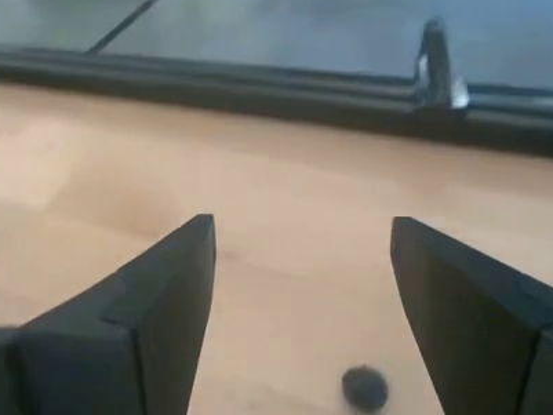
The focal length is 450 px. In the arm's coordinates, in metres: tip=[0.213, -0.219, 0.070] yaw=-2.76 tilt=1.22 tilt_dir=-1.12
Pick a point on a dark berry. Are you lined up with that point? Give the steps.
Dark berry: pixel (363, 388)
Where the gripper would land, going straight down: (333, 382)
Gap right in the image: about 0.011 m
Gap up in the image: about -0.003 m
Image right, in the arm's axes = (cos(yaw), sin(yaw)) = (cos(-2.76), sin(-2.76)) = (-0.928, -0.372)
Image up, in the arm's axes = (-sin(yaw), cos(yaw)) = (0.372, -0.928)
Move = gap right * image right + gap up * image up = 0.011 * (-0.928, -0.372) + (-0.003) * (0.372, -0.928) = (-0.011, -0.001) m
Target = tip + move = (0.213, -0.219) + (-0.011, -0.001) = (0.202, -0.220) m
Length of the move = sqrt((-0.011)^2 + (-0.001)^2) = 0.011 m
Lined up (within 0.02 m)? 0.011 < 0.02, so yes
